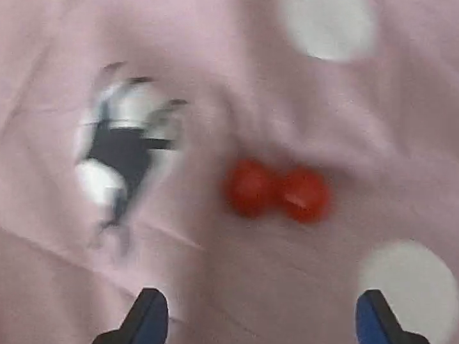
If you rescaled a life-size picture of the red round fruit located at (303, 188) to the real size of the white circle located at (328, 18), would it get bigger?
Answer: yes
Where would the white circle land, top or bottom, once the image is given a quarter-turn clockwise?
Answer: bottom
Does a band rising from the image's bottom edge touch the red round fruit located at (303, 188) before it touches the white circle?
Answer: yes
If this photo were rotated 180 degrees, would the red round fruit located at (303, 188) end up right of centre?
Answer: no
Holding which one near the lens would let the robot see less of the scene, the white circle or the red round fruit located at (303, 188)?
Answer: the white circle
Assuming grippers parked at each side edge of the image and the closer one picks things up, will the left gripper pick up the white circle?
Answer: no
